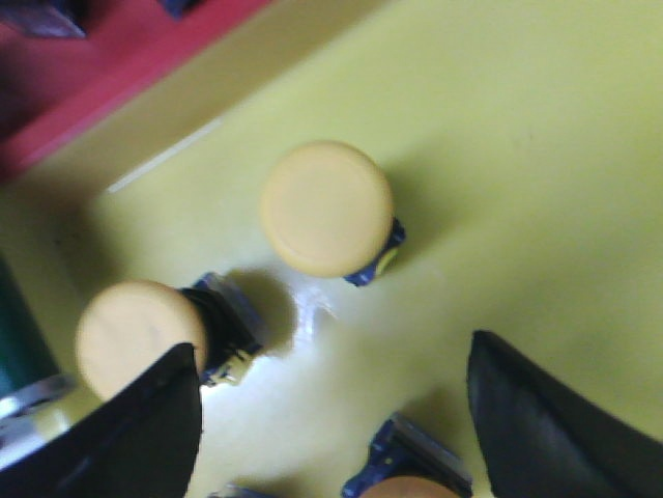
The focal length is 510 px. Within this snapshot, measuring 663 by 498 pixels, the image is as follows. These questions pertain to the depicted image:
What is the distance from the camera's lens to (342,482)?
214 millimetres

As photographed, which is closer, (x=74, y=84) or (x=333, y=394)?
(x=333, y=394)

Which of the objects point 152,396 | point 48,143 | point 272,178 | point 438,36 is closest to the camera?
point 152,396

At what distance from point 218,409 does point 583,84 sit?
0.208 m

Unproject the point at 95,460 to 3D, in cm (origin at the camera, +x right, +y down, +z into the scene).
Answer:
(-3.2, 3.0, 7.0)

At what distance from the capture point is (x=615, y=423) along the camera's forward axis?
0.251ft

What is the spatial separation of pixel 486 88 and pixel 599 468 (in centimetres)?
18.4

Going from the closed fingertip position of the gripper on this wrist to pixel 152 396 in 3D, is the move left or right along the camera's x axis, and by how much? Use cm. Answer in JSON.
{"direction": "left", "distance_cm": 3.3}

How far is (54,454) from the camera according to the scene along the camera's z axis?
0.236 feet

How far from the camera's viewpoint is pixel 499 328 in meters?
0.212

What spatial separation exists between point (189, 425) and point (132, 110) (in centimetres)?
14.4

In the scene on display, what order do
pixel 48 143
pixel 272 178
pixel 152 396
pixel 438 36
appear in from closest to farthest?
pixel 152 396
pixel 272 178
pixel 48 143
pixel 438 36

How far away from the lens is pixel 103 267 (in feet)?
0.774

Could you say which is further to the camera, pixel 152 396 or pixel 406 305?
pixel 406 305

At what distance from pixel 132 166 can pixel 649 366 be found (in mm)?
232

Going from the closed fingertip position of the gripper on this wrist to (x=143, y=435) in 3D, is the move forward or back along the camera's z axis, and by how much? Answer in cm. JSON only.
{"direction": "back", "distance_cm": 3.3}

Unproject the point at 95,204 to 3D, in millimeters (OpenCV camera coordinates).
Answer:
(-107, -15, 237)

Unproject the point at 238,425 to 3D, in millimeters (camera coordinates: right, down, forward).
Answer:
(-39, 82, 223)

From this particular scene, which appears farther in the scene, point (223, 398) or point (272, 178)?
point (223, 398)

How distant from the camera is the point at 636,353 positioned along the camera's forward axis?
0.669 ft

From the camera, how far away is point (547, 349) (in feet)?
0.686

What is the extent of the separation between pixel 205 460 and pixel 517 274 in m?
0.156

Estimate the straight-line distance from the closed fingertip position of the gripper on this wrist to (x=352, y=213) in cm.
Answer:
5.0

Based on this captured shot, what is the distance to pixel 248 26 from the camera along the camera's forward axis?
0.655 feet

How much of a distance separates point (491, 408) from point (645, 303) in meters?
0.140

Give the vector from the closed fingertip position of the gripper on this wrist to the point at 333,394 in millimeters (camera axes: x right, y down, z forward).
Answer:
(-1, 35, 102)

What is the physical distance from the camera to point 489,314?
0.213m
